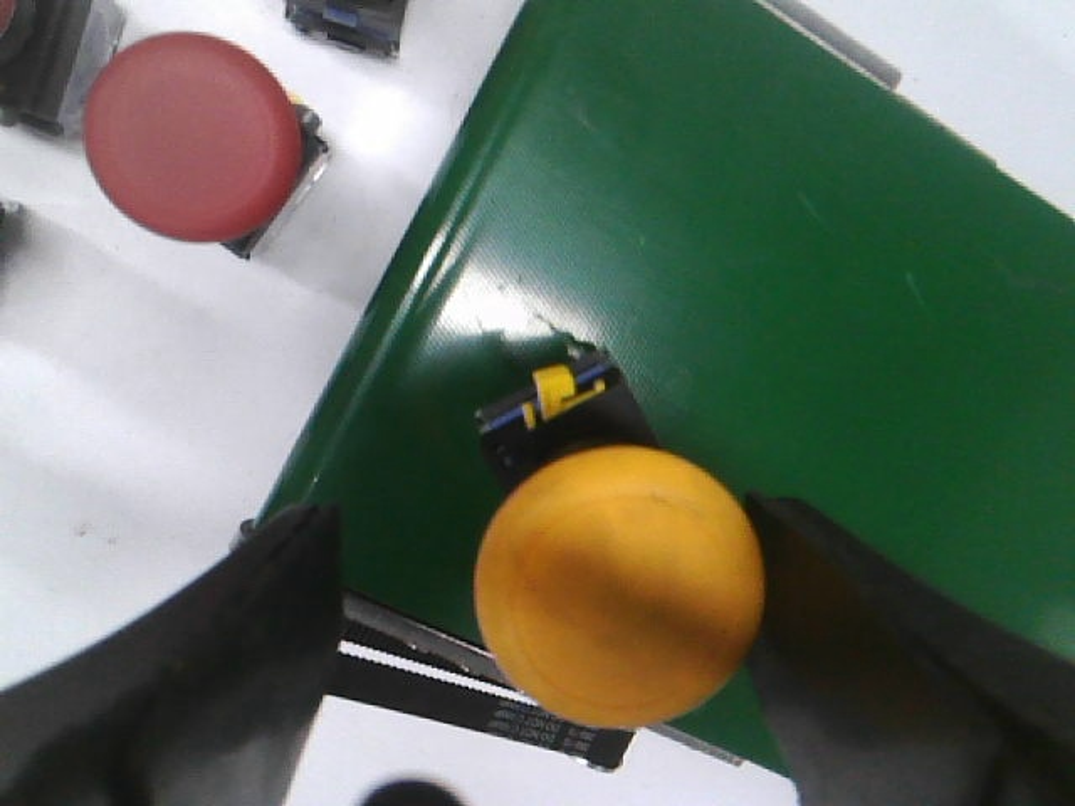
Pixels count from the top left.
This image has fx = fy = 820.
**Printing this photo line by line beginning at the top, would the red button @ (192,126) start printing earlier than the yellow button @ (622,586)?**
yes

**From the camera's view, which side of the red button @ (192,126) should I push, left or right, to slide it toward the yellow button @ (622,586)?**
left

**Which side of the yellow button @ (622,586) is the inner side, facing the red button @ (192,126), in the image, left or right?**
left

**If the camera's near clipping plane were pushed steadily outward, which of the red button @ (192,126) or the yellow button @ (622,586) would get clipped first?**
the yellow button

